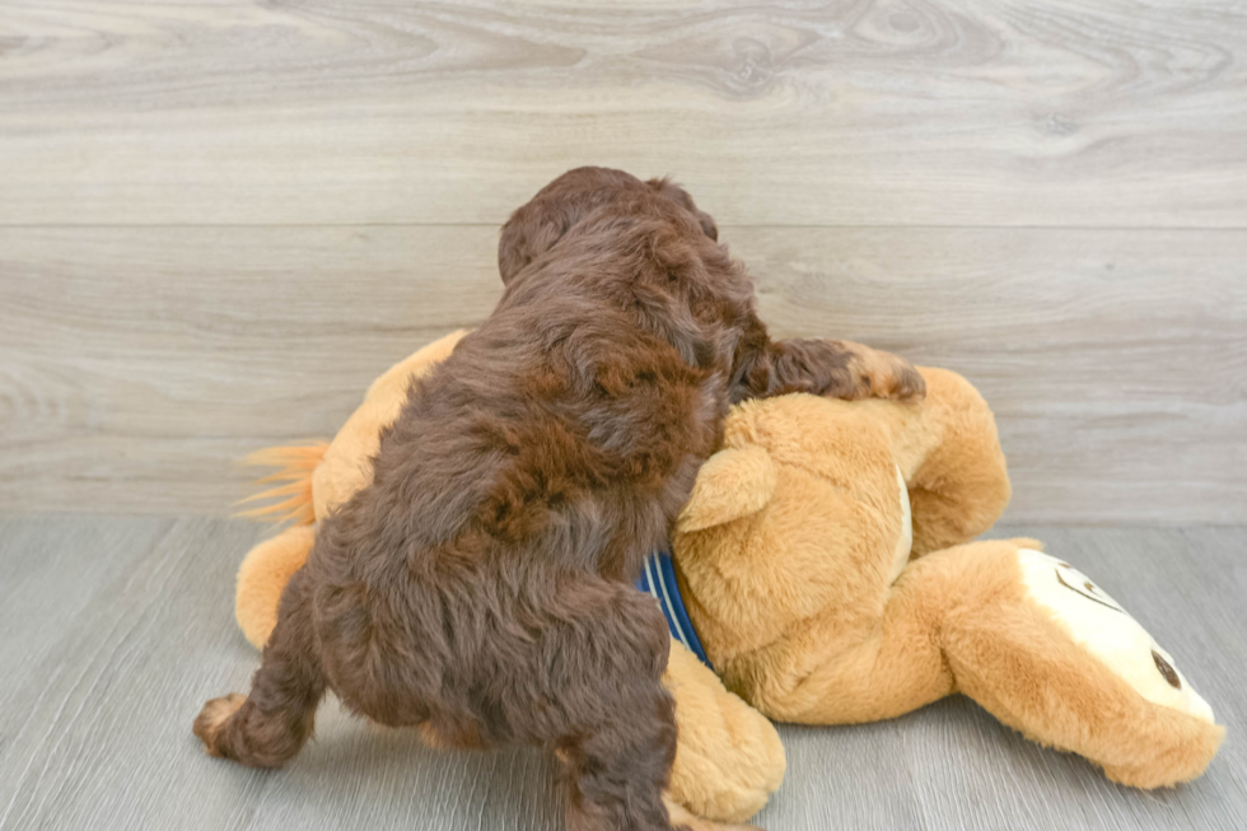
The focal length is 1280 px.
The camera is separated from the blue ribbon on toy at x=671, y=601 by 65 cm.
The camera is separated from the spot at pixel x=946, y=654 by 66 cm.
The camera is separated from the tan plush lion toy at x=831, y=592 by 63 cm.
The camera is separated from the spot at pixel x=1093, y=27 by 75 cm.
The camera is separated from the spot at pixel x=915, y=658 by 66 cm.
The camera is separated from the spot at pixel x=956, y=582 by 67 cm.
